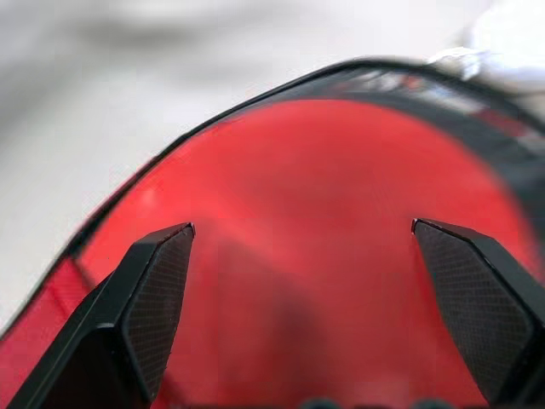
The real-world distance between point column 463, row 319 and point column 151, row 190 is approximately 108 millimeters.
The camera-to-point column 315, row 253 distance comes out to 89 millimeters.
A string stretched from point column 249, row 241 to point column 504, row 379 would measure 64 millimeters.
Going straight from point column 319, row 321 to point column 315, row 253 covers 20 millimeters.
